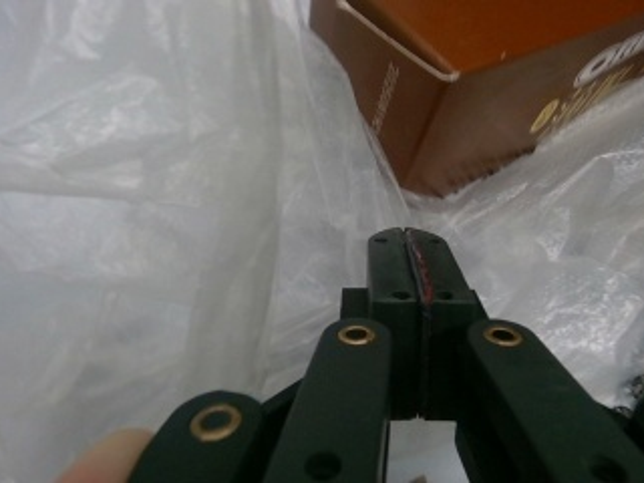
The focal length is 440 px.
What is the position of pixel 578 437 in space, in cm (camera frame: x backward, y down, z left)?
(-4.8, 2.3, -3.0)

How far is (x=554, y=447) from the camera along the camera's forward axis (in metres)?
0.05

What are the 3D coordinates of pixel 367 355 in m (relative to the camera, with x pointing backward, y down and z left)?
(-0.067, 0.018, -0.007)

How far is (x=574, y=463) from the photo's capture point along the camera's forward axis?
1.76 inches

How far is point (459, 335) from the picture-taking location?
0.254 feet

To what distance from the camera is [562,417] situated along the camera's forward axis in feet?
0.17

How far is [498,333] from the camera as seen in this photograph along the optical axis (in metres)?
0.07

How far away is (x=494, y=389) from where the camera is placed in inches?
2.31

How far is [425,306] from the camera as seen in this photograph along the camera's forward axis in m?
0.08

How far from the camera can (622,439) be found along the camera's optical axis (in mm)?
47

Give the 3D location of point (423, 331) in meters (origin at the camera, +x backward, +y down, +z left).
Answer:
(-0.078, 0.016, -0.019)

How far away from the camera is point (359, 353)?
68 millimetres

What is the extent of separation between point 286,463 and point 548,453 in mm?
29

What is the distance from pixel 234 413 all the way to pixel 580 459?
4.3 cm
